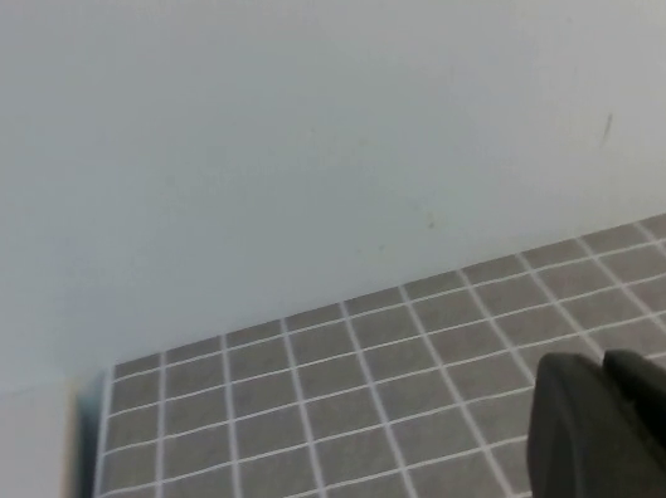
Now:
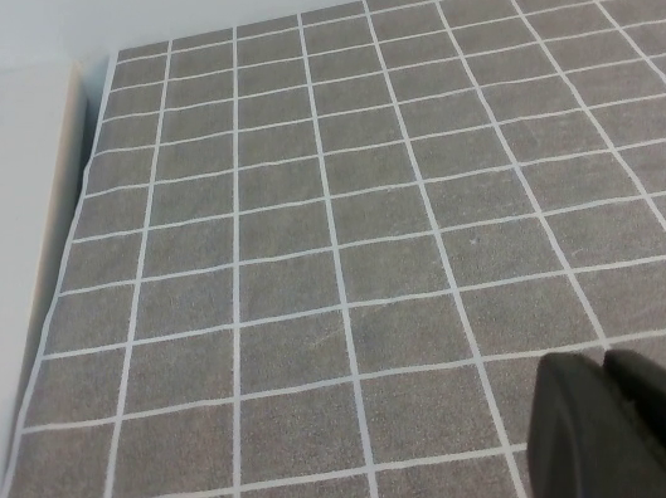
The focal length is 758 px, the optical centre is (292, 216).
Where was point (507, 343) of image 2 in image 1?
out of view
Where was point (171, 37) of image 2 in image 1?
[164, 348]
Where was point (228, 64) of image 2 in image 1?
[220, 379]
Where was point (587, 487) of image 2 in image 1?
on the gripper
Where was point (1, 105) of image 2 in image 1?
[0, 436]
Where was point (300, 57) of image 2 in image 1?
[288, 369]
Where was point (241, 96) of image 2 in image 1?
[235, 417]
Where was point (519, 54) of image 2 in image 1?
[492, 363]
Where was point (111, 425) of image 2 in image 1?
out of view
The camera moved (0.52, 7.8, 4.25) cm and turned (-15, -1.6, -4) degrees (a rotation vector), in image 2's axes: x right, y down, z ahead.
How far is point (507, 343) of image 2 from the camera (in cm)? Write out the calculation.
In image 1: out of view, so can't triangulate
Depth by eye: about 31.9 cm
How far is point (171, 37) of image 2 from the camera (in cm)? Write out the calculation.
In image 1: (164, 348)
Lens distortion: small
Without the rotation = (164, 348) rotated by (15, 1.6, 4) degrees = (185, 140)
Shift in y = 140 - 37 = 103 px
Pixels from centre = 140 - 216 = -76 px
Depth = (focal length * move down - pixels from centre * move ahead) / shift = (758 * 7.8 - (-76) * 4.25) / 103 = (5912.4 - (-323)) / 103 = 6235.4 / 103 = 60.5 cm
